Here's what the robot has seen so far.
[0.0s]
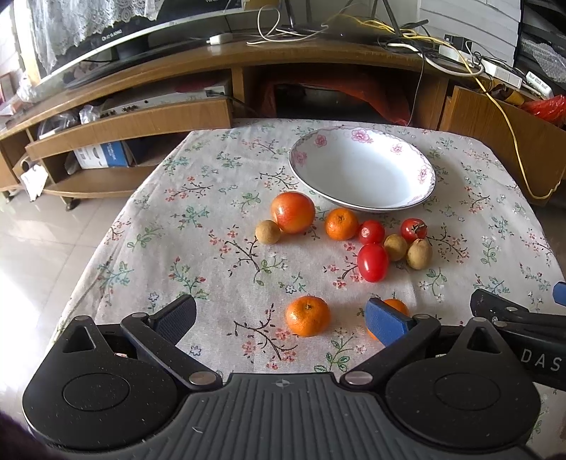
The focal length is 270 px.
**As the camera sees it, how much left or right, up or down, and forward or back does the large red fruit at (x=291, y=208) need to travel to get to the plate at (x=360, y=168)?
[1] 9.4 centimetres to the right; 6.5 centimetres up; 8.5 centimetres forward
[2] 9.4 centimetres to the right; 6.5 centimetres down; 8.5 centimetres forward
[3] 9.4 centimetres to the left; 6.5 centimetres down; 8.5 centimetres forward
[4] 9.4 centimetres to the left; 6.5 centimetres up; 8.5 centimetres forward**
[1] 9.4 centimetres to the right; 6.5 centimetres up; 8.5 centimetres forward

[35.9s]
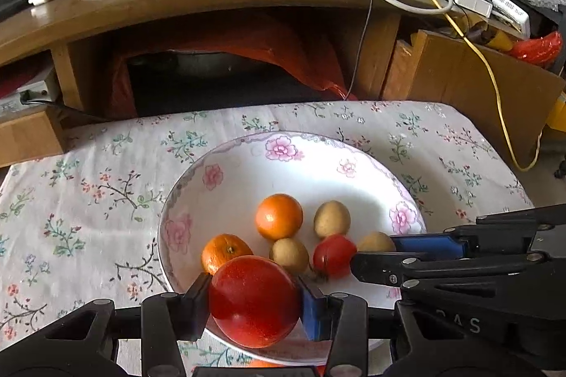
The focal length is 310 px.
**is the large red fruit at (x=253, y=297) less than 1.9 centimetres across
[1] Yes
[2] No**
[2] No

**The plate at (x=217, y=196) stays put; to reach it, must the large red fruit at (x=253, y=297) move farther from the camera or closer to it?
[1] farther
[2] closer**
[1] farther

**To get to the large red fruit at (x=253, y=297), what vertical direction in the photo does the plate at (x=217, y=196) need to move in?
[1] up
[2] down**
[2] down

